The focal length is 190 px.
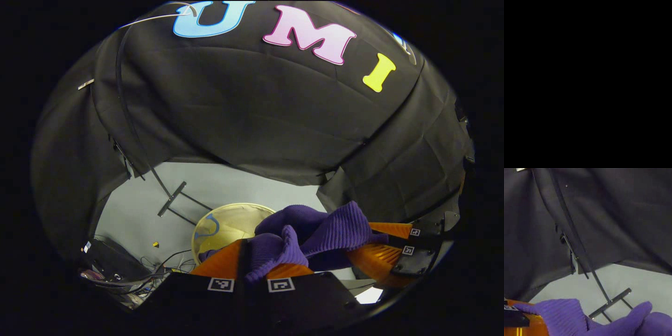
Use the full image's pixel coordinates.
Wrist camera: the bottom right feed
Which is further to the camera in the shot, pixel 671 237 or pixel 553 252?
pixel 553 252

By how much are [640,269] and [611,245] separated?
0.794 ft

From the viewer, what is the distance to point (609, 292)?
42.36 inches

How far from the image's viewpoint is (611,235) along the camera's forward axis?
100.5cm

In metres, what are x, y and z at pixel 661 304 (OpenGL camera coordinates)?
(0.378, -0.319, -0.881)

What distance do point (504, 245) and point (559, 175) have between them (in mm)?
612

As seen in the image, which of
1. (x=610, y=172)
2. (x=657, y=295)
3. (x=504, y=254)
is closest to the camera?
(x=610, y=172)

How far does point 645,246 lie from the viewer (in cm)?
91.6

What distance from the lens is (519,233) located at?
43.30 inches

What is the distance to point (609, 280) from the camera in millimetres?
1133

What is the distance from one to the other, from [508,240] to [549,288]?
503 mm

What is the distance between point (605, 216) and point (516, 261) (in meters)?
0.711

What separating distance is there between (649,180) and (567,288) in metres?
0.946

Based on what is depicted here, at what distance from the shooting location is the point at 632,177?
2.213 ft

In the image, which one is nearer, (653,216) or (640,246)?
(653,216)

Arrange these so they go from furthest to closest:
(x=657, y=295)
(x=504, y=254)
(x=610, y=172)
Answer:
1. (x=504, y=254)
2. (x=657, y=295)
3. (x=610, y=172)

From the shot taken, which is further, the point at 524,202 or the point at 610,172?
the point at 524,202

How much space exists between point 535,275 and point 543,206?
600mm

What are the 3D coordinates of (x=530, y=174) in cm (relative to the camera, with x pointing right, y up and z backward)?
(-34.0, 45.1, -87.8)

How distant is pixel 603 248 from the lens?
1087mm

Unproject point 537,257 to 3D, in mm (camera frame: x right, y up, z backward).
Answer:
(-351, -33, -1229)

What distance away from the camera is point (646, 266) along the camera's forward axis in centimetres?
103.8

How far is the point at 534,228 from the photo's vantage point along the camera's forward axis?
3.560ft
